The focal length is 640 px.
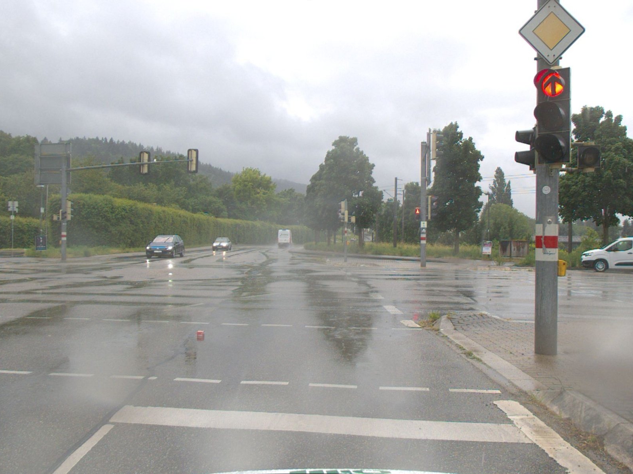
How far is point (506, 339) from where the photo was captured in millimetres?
8979

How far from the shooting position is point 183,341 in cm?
881

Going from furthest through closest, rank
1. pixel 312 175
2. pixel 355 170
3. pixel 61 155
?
pixel 312 175, pixel 355 170, pixel 61 155

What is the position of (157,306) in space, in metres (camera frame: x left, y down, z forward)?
(3.26, 1.36, 13.01)

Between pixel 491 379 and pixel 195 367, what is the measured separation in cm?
320

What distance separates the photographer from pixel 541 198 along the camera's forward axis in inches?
320

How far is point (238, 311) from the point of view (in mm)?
12442

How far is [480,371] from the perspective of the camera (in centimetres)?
704

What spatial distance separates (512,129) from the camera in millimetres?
8423

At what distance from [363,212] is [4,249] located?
94.8ft

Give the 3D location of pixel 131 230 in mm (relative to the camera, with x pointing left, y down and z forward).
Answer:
(15381, -527, 52956)

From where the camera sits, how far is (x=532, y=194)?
8.32 m

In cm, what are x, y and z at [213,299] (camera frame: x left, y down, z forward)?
(231, 133, 1432)

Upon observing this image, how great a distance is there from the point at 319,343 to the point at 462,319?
9.91 ft

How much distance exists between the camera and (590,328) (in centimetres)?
1068

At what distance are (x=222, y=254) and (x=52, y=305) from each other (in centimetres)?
5564

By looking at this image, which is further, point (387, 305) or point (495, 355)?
point (387, 305)

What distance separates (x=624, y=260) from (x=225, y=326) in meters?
28.4

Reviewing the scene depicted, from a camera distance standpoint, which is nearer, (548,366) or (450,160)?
(548,366)

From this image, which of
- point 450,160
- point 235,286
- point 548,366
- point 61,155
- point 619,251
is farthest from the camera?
point 450,160

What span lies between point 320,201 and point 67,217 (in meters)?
21.9

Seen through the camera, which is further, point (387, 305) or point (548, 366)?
point (387, 305)

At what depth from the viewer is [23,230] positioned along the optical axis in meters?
55.7
